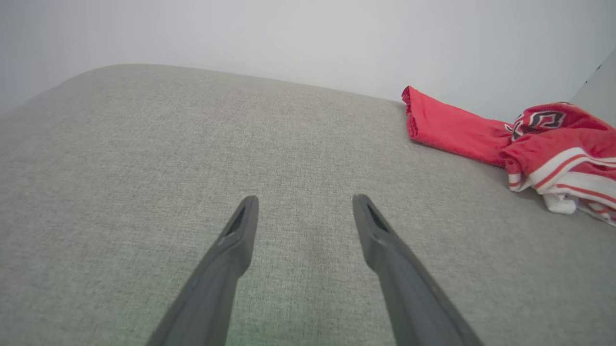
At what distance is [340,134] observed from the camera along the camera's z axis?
26.1cm

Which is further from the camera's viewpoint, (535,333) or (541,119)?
(541,119)

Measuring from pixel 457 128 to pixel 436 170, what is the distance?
0.105 metres

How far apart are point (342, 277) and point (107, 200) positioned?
17.1 cm

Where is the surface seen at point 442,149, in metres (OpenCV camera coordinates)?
(0.152, -0.019, 0.263)

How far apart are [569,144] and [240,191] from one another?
0.301 m

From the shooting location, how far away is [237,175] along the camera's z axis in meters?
0.195

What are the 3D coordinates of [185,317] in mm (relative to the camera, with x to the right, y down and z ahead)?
(-29, 36, 55)

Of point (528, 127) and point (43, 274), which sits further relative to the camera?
point (528, 127)

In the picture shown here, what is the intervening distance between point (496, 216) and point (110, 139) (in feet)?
1.151

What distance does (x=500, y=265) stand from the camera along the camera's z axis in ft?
0.545

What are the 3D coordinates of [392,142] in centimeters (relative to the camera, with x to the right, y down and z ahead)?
(9.5, -2.7, 26.3)

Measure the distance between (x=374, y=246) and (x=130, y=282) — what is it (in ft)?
0.452

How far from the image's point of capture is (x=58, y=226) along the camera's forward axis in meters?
0.147

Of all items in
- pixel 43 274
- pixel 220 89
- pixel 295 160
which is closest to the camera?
pixel 43 274

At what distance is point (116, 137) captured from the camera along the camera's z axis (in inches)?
8.47

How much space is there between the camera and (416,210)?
7.53 inches

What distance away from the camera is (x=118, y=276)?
0.132 m

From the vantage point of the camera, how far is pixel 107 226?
0.151 metres

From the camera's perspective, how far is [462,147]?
0.262 m

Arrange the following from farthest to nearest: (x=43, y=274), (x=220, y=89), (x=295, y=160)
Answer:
1. (x=220, y=89)
2. (x=295, y=160)
3. (x=43, y=274)

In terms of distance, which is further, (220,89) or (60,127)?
(220,89)

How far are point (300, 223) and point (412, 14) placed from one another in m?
0.489
